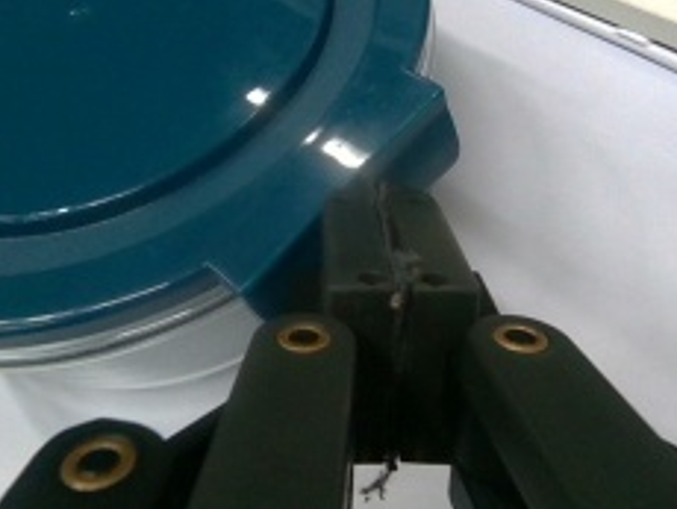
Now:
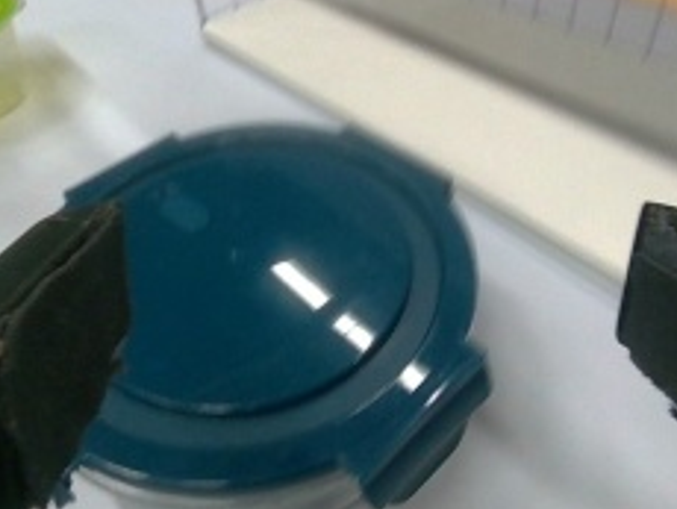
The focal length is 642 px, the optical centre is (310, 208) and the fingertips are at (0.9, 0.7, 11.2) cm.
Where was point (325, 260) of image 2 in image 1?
[206, 0]
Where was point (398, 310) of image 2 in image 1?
[313, 49]
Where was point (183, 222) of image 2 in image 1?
out of view
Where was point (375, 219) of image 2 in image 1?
out of view
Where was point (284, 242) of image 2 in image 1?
out of view
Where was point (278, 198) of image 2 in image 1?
out of view
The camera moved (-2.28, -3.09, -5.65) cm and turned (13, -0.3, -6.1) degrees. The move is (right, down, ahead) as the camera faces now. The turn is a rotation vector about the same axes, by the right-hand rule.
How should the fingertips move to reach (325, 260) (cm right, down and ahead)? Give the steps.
In image 1: (206, 0)
Lens distortion: small
Corrected for the turn = (206, 0) rotated by (-13, 0.3, 6.1) degrees = (228, 143)
Shift in y = 143 - 260 = -117 px
Pixels from centre = 143 - 208 = -65 px
Depth = (focal length × move down - pixels from centre × move ahead) / shift = (642 × (-3.09) - (-65) × (-5.65)) / (-117) = (-1983.78 - 367.25) / (-117) = -2351.03 / (-117) = 20.1 cm
Right of the camera = (x - centre x) × depth / focal length = (325 - 310) × 20.1 / 642 = 0.5 cm
Down from the camera = (y - centre y) × depth / focal length = (260 - 208) × 20.1 / 642 = 1.6 cm
From the fingertips = (right, down, depth) - fingertips = (0.5, 1.6, 20.1) - (0.9, 0.7, 11.2) = (-0.4, 0.9, 8.9) cm
If I closed now, would that point be between the fingertips? no
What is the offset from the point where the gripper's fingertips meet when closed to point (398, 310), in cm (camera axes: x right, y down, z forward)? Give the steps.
In image 1: (313, 49)
Lens distortion: small
Corrected for the turn = (313, 49) rotated by (-13, 0.3, 6.1) degrees = (325, 199)
Shift in y = 199 - 310 = -111 px
Pixels from centre = 199 - 208 = -9 px
Depth = (focal length × move down - pixels from centre × move ahead) / shift = (642 × (-3.09) - (-9) × (-5.65)) / (-111) = (-1983.78 - 50.85) / (-111) = -2034.63 / (-111) = 18.3 cm
Right of the camera = (x - centre x) × depth / focal length = (398 - 310) × 18.3 / 642 = 2.5 cm
Down from the camera = (y - centre y) × depth / focal length = (310 - 208) × 18.3 / 642 = 2.9 cm
From the fingertips = (right, down, depth) - fingertips = (2.5, 2.9, 18.3) - (0.9, 0.7, 11.2) = (1.6, 2.2, 7.1) cm
If I closed now, would that point be between the fingertips? no
